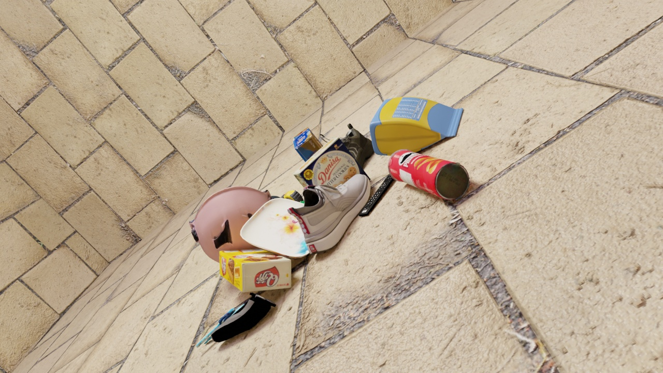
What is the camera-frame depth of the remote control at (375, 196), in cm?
109.3
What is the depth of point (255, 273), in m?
1.052
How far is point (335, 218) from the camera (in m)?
1.048
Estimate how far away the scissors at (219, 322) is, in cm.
102.4
